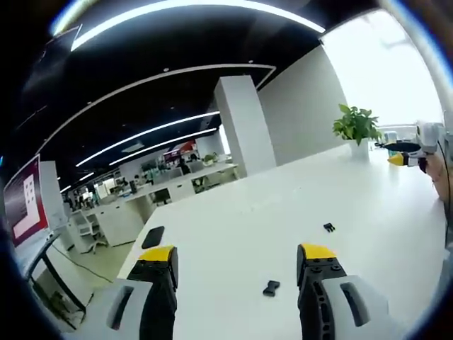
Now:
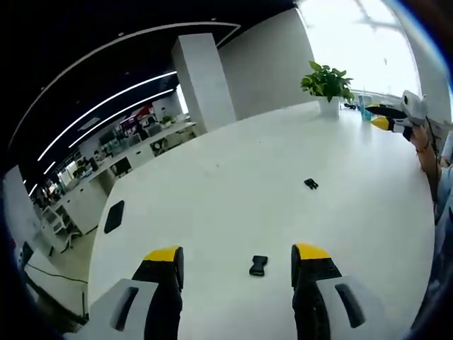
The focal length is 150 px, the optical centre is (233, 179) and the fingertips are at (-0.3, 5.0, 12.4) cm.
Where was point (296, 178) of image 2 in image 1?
[318, 221]
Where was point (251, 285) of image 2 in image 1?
[262, 302]
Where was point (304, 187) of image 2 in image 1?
[322, 230]
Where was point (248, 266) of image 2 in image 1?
[262, 288]
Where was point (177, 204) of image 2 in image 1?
[212, 237]
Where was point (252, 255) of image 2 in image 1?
[267, 280]
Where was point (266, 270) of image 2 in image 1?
[277, 292]
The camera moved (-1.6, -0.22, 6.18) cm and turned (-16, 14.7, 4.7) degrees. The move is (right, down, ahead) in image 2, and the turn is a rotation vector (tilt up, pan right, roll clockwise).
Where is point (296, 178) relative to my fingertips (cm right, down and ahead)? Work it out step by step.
Match in image 1: (318, 221)
Lens distortion: too large to triangulate
Estimated depth ≈ 31.1 cm
Right of the camera ≈ 14.1 cm
Down from the camera ≈ -0.3 cm
From the fingertips = (right, down, depth) − fingertips = (14.1, -0.3, 31.1) − (-0.3, 5.0, 12.4) = (14.4, -5.3, 18.7) cm
Between the fingers? no
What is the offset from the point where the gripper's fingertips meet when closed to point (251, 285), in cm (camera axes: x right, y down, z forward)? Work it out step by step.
Match in image 1: (262, 302)
Lens distortion: too large to triangulate
Estimated depth ≈ 15.1 cm
Right of the camera ≈ 2.3 cm
Down from the camera ≈ 13.1 cm
From the fingertips = (right, down, depth) − fingertips = (2.3, 13.1, 15.1) − (-0.3, 5.0, 12.4) = (2.6, 8.1, 2.7) cm
Between the fingers? no
